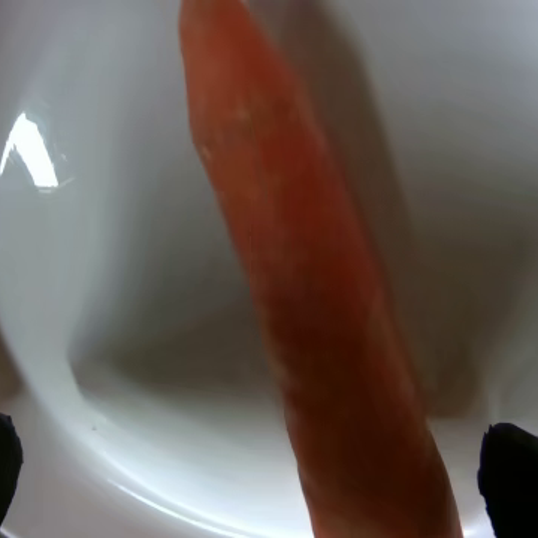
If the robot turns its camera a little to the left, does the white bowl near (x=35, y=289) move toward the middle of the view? yes
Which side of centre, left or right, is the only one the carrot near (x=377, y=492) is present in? right
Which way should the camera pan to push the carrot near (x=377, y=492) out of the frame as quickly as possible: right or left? left
